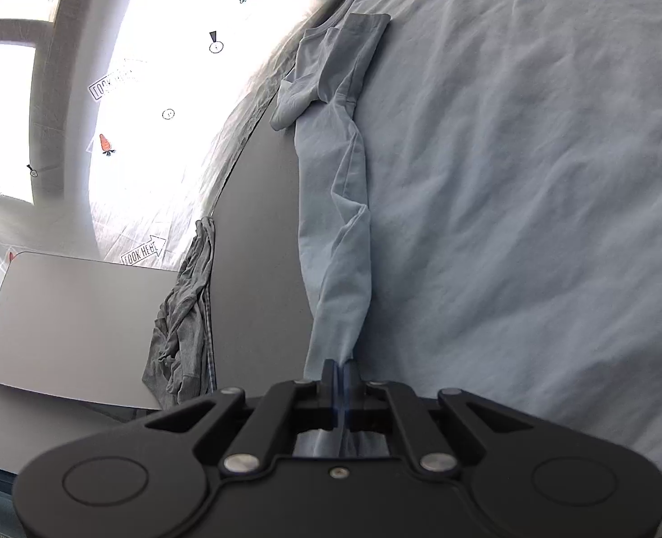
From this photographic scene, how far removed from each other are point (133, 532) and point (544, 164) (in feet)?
0.605

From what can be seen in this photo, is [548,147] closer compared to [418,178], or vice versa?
[548,147]

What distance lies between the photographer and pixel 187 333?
0.577 m

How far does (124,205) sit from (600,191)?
94.0 cm

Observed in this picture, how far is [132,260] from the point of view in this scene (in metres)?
0.812

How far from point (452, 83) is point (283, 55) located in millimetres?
486

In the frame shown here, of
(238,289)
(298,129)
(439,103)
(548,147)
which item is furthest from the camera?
(238,289)

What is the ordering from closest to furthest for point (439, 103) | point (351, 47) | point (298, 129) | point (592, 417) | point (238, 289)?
point (592, 417), point (439, 103), point (351, 47), point (298, 129), point (238, 289)

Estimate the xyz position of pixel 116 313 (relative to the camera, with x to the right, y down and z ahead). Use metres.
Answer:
(-0.529, 0.104, 0.703)

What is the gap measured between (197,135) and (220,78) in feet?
0.508

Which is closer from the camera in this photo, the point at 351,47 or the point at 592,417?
the point at 592,417

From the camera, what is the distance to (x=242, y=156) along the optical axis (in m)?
0.673

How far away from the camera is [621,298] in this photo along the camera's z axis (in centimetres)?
8.8

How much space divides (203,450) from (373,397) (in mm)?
53

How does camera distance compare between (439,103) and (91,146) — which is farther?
(91,146)

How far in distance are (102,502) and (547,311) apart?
0.494ft

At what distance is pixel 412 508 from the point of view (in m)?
0.042

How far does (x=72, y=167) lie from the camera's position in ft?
2.053

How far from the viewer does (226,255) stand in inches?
22.84

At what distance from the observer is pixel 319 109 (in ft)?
1.131

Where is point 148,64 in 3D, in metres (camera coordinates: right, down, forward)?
(-0.355, -0.399, 0.492)

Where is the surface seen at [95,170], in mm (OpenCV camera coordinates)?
(-585, -251, 660)

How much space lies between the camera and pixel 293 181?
1.285 ft
